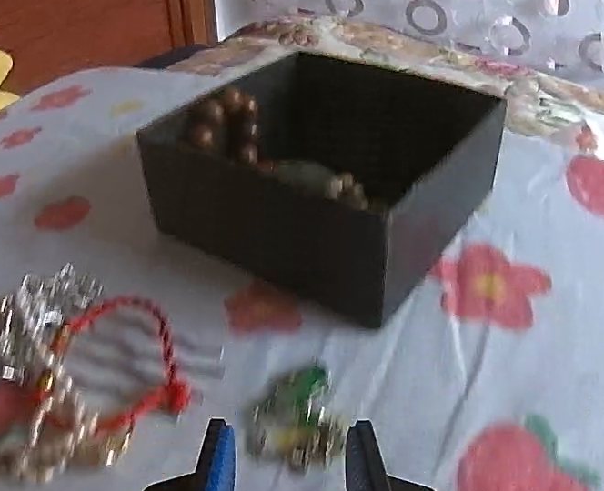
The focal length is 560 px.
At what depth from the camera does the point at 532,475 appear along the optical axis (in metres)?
0.16

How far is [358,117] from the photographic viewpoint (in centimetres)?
30.7

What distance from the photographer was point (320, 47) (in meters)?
1.25

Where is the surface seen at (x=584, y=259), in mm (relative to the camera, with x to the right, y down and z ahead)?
(138, 4, 250)

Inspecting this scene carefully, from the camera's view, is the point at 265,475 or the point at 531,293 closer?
the point at 265,475

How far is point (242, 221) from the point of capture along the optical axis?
227 millimetres

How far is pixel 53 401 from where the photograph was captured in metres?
0.18

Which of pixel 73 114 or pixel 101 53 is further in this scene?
pixel 101 53

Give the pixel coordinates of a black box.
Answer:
(321,179)

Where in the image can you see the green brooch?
[298,415]

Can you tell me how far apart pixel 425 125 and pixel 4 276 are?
228mm

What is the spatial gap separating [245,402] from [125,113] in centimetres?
29.1

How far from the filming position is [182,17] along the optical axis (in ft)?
4.45

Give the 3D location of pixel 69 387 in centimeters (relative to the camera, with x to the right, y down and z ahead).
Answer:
(-8.6, 5.1, 19.0)

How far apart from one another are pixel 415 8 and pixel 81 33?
1344 mm

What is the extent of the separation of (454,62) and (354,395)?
1.26 metres

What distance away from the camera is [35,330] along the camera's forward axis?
0.675ft

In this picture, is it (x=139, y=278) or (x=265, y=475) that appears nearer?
(x=265, y=475)

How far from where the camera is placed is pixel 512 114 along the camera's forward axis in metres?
1.05
